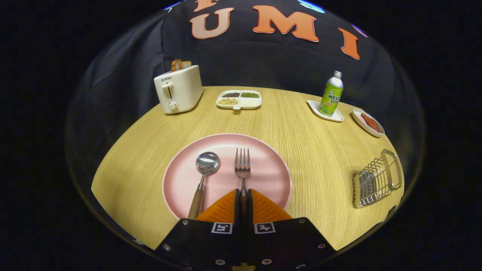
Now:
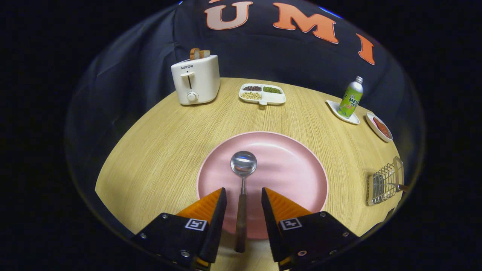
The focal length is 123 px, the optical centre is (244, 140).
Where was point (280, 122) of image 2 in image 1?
[252, 125]
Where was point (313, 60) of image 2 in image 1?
[294, 62]
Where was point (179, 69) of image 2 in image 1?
[160, 81]
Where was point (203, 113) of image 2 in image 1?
[182, 121]
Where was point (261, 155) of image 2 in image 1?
[226, 155]
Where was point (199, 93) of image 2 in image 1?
[179, 103]
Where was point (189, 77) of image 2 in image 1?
[169, 88]
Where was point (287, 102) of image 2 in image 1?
[264, 105]
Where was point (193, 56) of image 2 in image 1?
[174, 68]
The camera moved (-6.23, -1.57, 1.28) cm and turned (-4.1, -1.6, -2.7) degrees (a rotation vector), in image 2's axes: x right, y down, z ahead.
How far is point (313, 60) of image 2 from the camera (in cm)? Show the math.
Same point in image 1: (294, 62)
Lens distortion: too large to triangulate
Depth by eye ≈ 45.8 cm
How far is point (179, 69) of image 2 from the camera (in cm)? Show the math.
Same point in image 1: (160, 81)
Lens distortion: too large to triangulate
Depth by eye ≈ 25.2 cm
